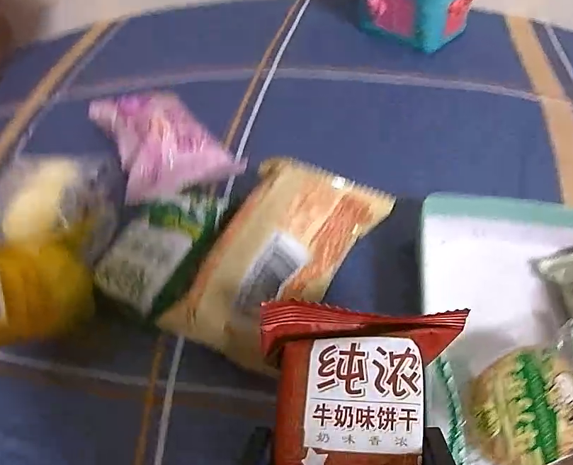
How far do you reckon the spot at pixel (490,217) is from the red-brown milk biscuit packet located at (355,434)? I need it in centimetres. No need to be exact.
13 cm
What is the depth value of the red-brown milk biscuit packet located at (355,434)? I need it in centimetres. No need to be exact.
10 cm
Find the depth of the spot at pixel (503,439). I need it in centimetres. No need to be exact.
13 cm
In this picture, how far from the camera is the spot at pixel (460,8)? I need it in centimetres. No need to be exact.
29 cm
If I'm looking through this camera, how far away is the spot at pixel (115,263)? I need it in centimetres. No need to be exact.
20 cm
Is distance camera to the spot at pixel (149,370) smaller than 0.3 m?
yep
